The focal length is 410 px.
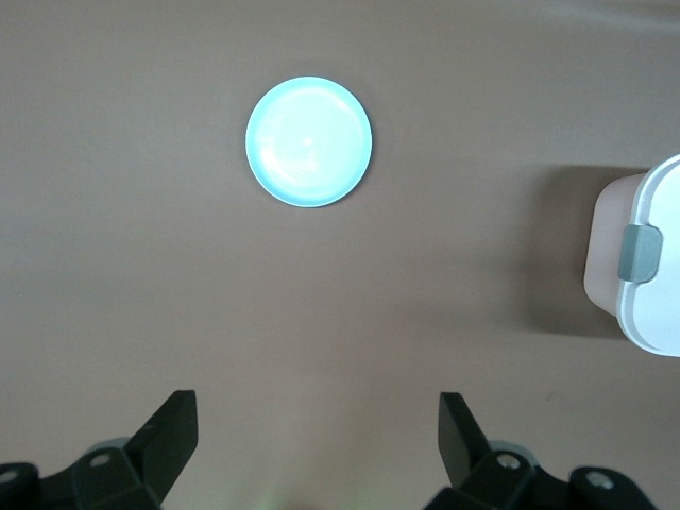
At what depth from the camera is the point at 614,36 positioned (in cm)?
57.4

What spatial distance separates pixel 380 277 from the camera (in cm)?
64.2

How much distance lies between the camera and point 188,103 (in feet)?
2.03

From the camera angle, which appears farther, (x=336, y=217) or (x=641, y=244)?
(x=336, y=217)

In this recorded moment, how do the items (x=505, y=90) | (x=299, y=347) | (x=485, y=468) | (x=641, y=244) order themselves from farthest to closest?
(x=299, y=347) > (x=505, y=90) > (x=641, y=244) > (x=485, y=468)

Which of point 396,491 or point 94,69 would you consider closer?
point 94,69

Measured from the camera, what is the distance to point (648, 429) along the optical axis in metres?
0.65

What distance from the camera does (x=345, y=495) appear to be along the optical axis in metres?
0.70

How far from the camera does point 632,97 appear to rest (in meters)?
0.58

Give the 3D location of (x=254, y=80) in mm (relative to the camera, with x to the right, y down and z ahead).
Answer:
(-132, -267, 610)

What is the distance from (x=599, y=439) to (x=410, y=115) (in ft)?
1.96

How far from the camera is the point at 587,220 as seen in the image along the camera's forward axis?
0.61 metres

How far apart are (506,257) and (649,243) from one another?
7.63 inches

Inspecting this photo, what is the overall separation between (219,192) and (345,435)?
0.44 m

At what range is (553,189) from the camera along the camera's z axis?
0.61 metres

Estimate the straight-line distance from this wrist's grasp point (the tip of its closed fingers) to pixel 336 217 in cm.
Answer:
48.5

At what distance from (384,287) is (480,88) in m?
0.33

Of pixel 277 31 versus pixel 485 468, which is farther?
pixel 277 31

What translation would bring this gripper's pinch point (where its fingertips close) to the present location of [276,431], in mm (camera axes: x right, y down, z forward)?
(-102, 227, 525)

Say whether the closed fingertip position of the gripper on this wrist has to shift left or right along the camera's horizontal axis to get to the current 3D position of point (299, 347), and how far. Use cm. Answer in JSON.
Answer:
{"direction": "left", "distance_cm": 6.1}

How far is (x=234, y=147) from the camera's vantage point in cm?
62.5

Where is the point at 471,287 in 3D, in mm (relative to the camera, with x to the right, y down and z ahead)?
(198, 43, 637)

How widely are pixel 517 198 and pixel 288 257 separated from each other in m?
0.36

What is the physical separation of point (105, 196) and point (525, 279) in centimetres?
66.9

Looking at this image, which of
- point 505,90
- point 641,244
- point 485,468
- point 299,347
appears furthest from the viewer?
point 299,347

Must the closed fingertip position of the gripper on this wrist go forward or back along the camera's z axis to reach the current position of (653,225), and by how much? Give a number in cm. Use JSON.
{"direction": "forward", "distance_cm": 29.6}

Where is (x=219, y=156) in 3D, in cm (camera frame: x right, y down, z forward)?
(-19.0, -15.7, 62.9)
